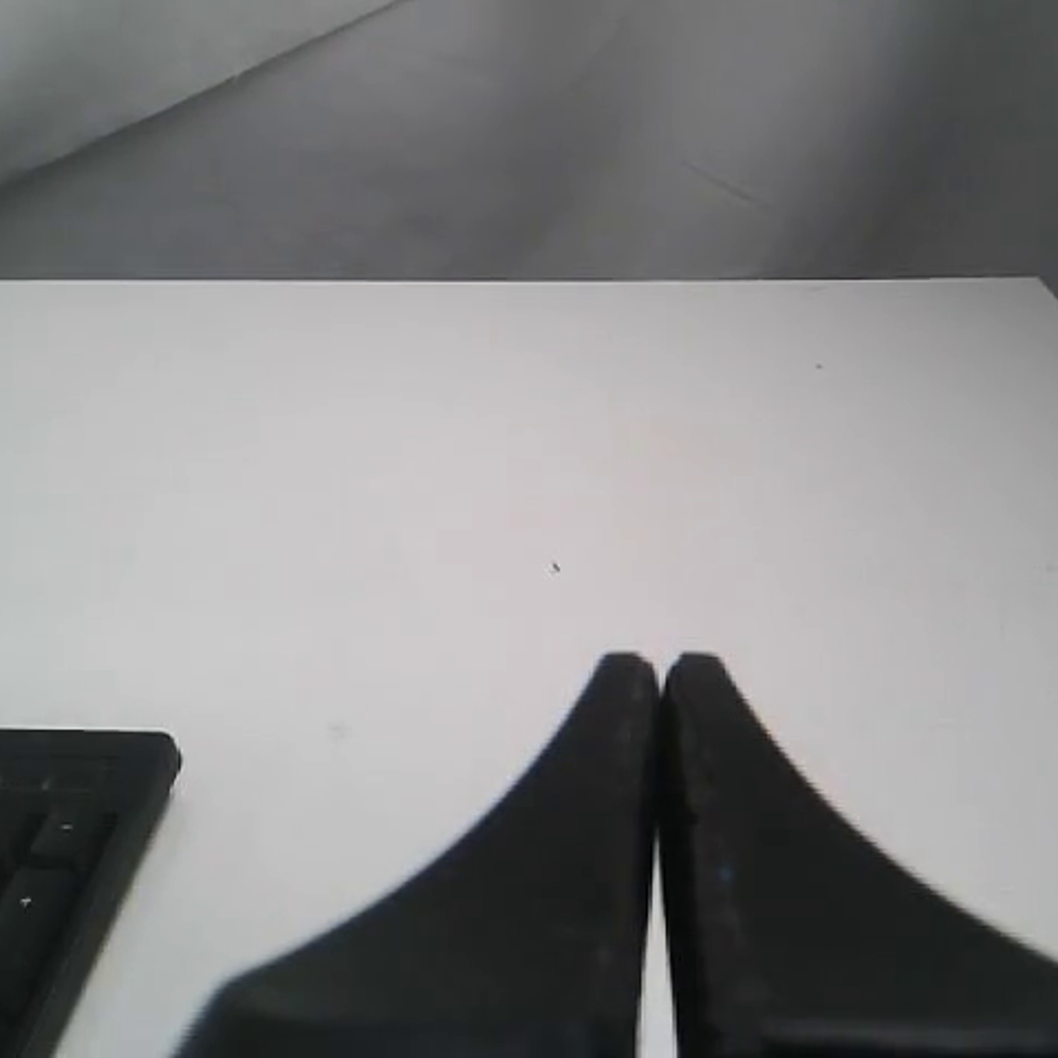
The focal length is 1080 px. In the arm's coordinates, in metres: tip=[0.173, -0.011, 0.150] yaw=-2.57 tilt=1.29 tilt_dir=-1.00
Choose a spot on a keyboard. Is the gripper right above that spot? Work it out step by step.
Keyboard: at (31, 860)
Where the gripper would land: below the picture
Offset right in the picture ≈ -0.155 m
Offset up in the picture ≈ 0.092 m
Picture right, in the arm's axes = (cos(yaw), sin(yaw)) = (cos(-2.57), sin(-2.57)) = (-0.841, -0.541)
Picture up, in the arm's axes = (-sin(yaw), cos(yaw)) = (0.541, -0.841)
Move = offset right × picture right + offset up × picture up = -0.155 × (-0.841, -0.541) + 0.092 × (0.541, -0.841) = (0.180, 0.006) m
Target = tip + move = (0.173, -0.011) + (0.180, 0.006) = (0.353, -0.005) m
Length of the move = √(0.180² + 0.006²) = 0.180 m
Lined up (within 0.02 m)? 0.180 ≥ 0.02, so no
